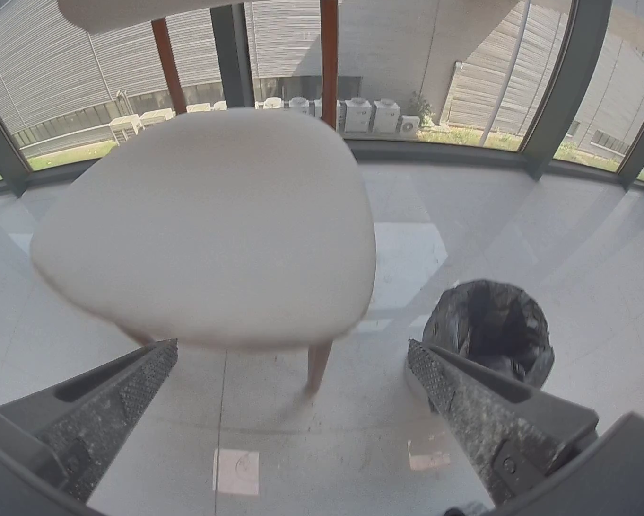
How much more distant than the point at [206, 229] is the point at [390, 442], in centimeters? 27 cm
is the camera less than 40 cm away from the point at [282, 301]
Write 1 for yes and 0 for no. 1
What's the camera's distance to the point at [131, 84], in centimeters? 63 cm
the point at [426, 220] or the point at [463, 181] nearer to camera The point at [426, 220]
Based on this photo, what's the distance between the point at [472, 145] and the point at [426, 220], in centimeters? 60 cm
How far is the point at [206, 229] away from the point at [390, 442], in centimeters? 56 cm
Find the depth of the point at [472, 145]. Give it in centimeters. 106 cm
